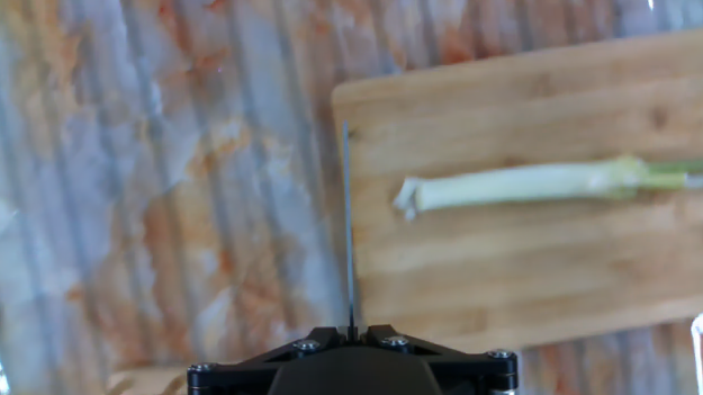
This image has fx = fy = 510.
Say the depth of the surface at [378, 182]. Tell me briefly. Answer: Approximately 41.7 cm.
What distance is the surface at [541, 136] from the camera at? Answer in a sentence. Answer: It's about 41.9 cm away.
I want to know how far the surface at [583, 14] is from the camera. Answer in a sentence. Answer: The camera is 43.4 cm from the surface at [583, 14].
Checking: how far is the surface at [124, 249] from my camera right now? Answer in a sentence. Answer: I'd say 43.0 cm.
